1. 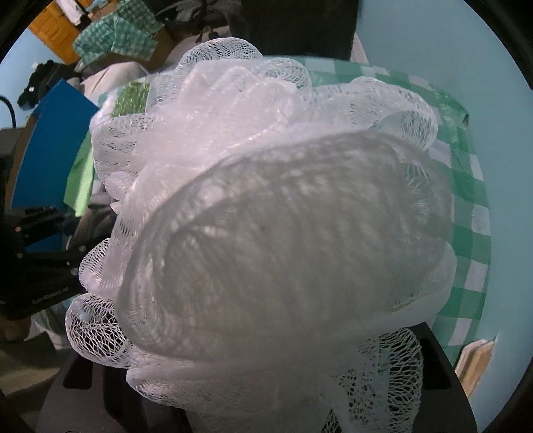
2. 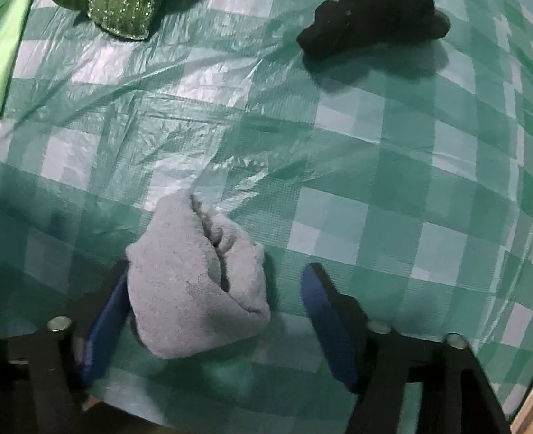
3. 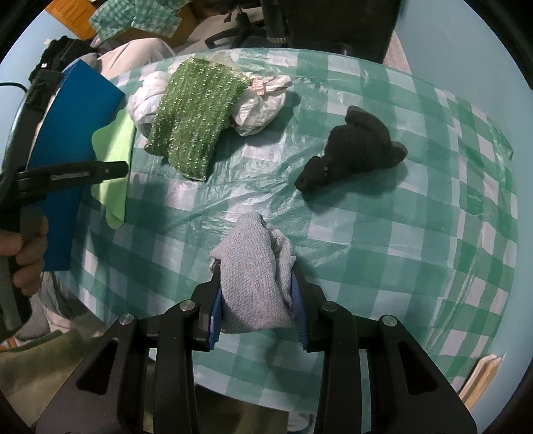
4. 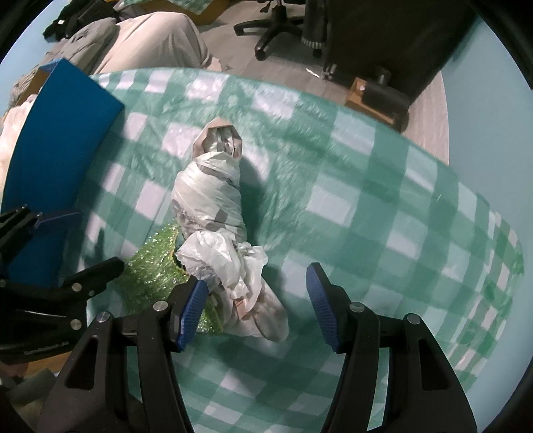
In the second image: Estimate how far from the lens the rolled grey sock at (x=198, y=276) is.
Close to 97 millimeters.
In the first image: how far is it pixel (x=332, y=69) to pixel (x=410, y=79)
approx 126 millimeters
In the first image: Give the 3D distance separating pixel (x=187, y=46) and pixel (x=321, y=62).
Estimated: 1962 millimeters.
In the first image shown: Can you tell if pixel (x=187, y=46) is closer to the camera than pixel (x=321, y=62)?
no
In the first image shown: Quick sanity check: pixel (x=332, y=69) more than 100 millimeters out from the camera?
yes
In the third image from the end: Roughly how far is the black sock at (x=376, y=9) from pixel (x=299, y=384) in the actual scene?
191 millimeters or so.
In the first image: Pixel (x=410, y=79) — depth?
Looks like 191 millimeters.
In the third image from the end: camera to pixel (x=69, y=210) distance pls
Its depth is about 131 millimeters.
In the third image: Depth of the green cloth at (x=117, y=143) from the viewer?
Roughly 222 millimeters.
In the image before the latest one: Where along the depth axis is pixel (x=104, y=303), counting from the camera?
199 millimeters, roughly.
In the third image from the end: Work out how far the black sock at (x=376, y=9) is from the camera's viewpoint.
107 millimeters or so.
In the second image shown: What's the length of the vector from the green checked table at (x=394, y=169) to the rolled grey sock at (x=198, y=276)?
I'd say 109 millimeters.
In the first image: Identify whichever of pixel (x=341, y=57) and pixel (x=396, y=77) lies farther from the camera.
Looks like pixel (x=341, y=57).
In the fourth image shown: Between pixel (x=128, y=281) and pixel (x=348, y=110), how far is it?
240 millimeters
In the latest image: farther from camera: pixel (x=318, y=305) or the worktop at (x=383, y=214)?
the worktop at (x=383, y=214)
